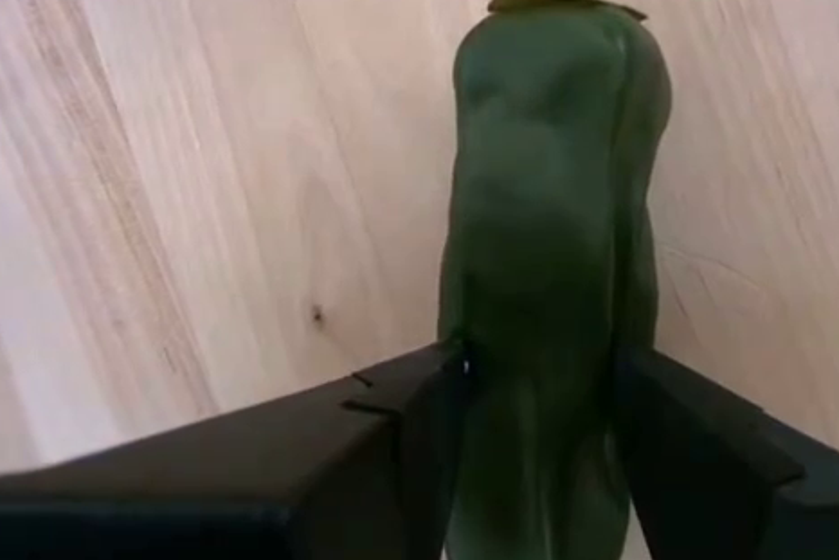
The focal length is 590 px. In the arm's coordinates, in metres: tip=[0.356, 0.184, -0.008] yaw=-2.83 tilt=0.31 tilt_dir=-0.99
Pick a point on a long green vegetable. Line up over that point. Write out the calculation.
Long green vegetable: at (562, 72)
Spot straight below the gripper: (544, 371)
Offset right in the picture ~ 0.003 m
Offset up in the picture ~ 0.051 m
Picture right, in the arm's axes = (cos(yaw), sin(yaw)) = (cos(-2.83), sin(-2.83)) = (-0.952, -0.307)
Picture up, in the arm's axes = (-sin(yaw), cos(yaw)) = (0.307, -0.952)
Move = offset right * picture right + offset up * picture up = 0.003 * (-0.952, -0.307) + 0.051 * (0.307, -0.952) = (0.013, -0.049) m
New position = tip + move = (0.356, 0.184) + (0.013, -0.049) = (0.369, 0.135) m
Distance to move = sqrt(0.013**2 + (-0.049)**2) = 0.051 m
Lined up before moving (within 0.02 m)? 0.051 >= 0.02, so no
